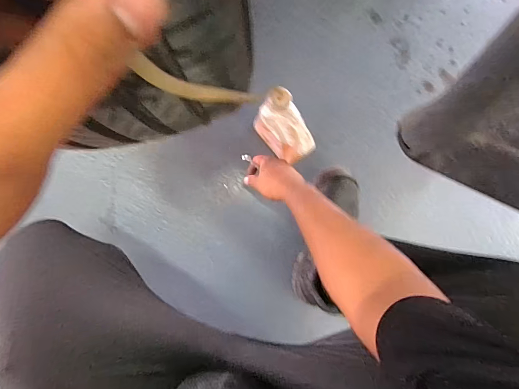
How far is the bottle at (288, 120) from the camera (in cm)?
68.1
